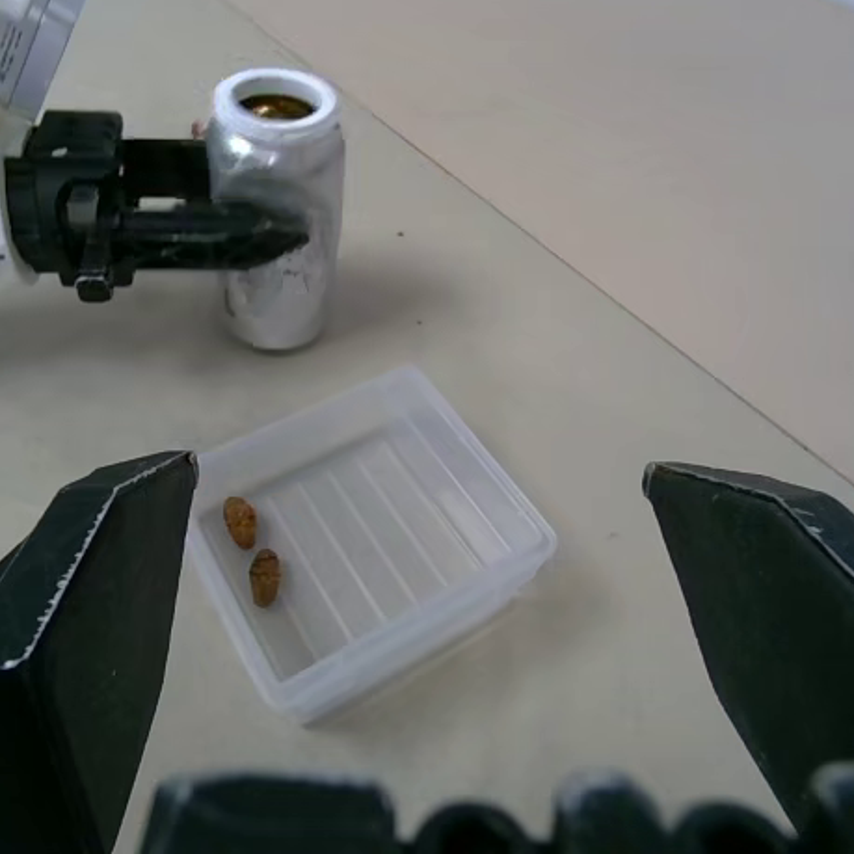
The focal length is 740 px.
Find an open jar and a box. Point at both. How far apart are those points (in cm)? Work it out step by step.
Open jar: pixel (280, 306), depth ~ 31.2 cm
Box: pixel (391, 536), depth ~ 26.9 cm
Offset across the image ~ 10.1 cm
Depth offset = 31.2 - 26.9 = 4.3 cm
Total distance = sqrt(offset across the image**2 + depth offset**2) = sqrt(10.1**2 + 4.3**2) = 11.0 cm
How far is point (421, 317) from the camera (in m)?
0.34
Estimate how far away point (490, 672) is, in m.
0.24
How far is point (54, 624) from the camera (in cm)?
6.1
